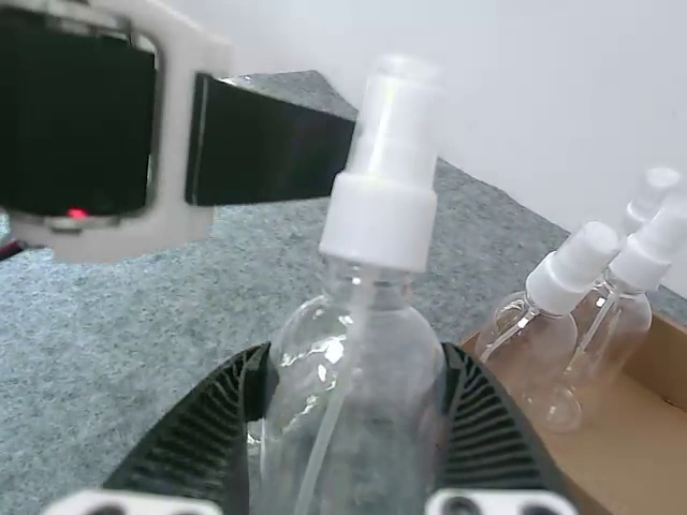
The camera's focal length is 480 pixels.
Is the bottle seen at 355,361 or is the spot at 622,263 the farther one from the camera? Answer in JSON. -> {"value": "spot at 622,263"}
Judging by depth only, is the spot at 352,382 nearer to the viewer than the spot at 572,300? Answer in JSON. -> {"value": true}
Is the camera closer to the spot at 611,439 than to the spot at 427,34? Answer in JSON. -> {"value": true}
Give me the direct distance from the spot at 352,382 to the bottle seen at 355,361. [cm] Answer in JSON. -> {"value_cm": 0.5}
What's the camera's distance to the spot at 191,437? [cm] Answer in JSON. -> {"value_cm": 9.0}
What's the camera's distance to the spot at 309,265? [cm] Answer in JSON. -> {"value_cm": 35.7}
